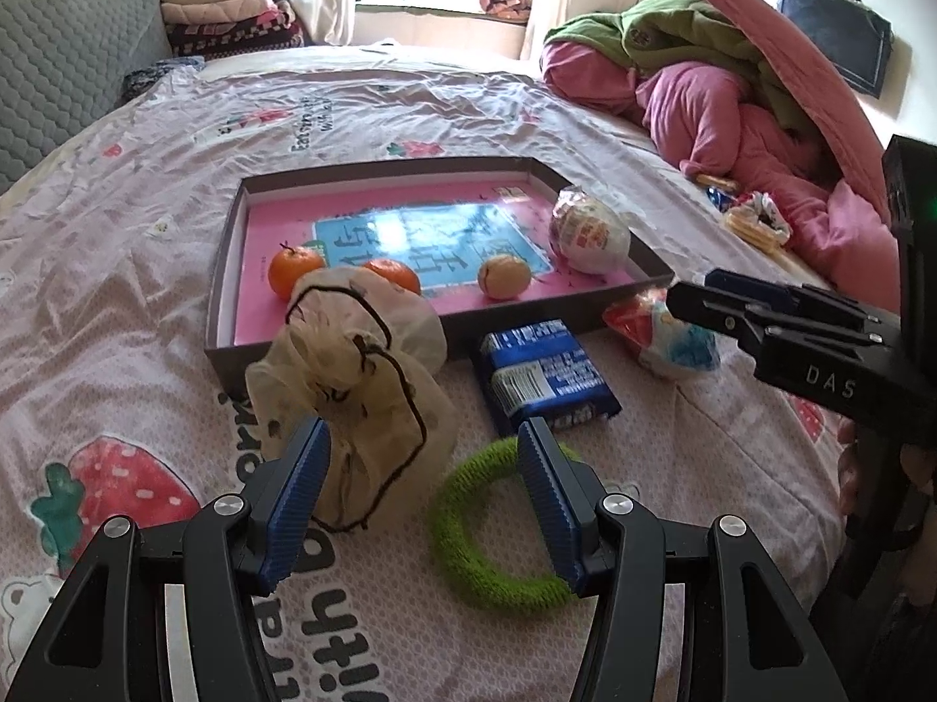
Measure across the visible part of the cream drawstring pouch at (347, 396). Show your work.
Physical span ≈ 7.8 cm
Edges: (252, 410), (438, 384)
Apparent span = sqrt((438 - 252)^2 + (410 - 384)^2) = 188 px
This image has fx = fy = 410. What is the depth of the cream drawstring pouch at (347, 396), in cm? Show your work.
Depth = focal length * physical span / apparent span = 410 * 7.8 / 188 = 17.0 cm
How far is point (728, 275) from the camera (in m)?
0.18
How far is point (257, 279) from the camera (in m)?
0.27
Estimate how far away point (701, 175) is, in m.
0.55
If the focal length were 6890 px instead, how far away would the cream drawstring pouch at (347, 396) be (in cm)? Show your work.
Depth = focal length * physical span / apparent span = 6890 * 7.8 / 188 = 285.9 cm
